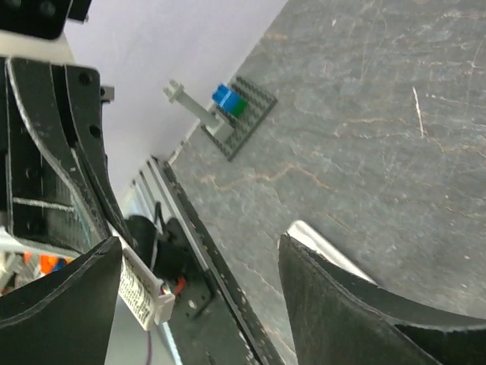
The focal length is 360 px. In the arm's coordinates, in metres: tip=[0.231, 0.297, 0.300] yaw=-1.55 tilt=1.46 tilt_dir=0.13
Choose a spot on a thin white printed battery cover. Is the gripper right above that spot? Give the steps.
Thin white printed battery cover: pixel (151, 304)
Where the gripper would land: (419, 335)
Error right in the image ≈ -0.015 m
Error up in the image ≈ -0.024 m (measured parallel to the ground, though from here the point appears above the landing spot)
Image right, in the arm's axes = (cos(yaw), sin(yaw)) = (cos(-1.55), sin(-1.55)) = (0.021, -1.000)
Image up, in the arm's axes = (-sin(yaw), cos(yaw)) = (1.000, 0.021)
Move = error right × image right + error up × image up = -0.015 × (0.021, -1.000) + (-0.024) × (1.000, 0.021) = (-0.024, 0.014) m
Goal = tip + move = (0.231, 0.297) + (-0.024, 0.014) = (0.207, 0.311) m
Length of the move = √((-0.024)² + 0.014²) = 0.028 m
Lined up (within 0.02 m)? 0.028 ≥ 0.02, so no
